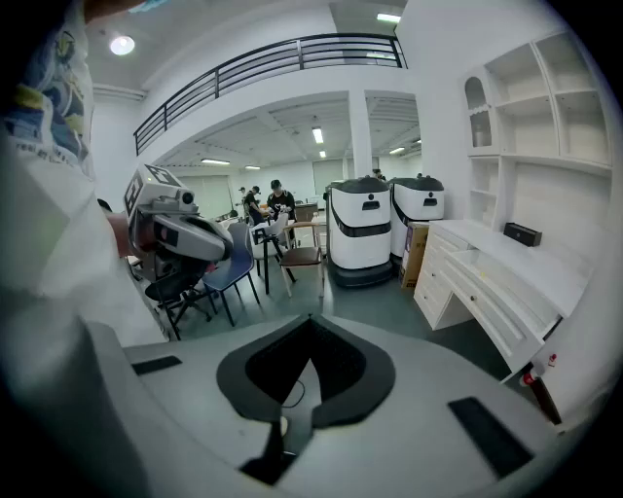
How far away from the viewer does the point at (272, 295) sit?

153 centimeters

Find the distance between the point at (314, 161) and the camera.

477 centimeters

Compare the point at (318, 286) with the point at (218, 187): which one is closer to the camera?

The point at (318, 286)

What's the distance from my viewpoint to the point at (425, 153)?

145 centimeters

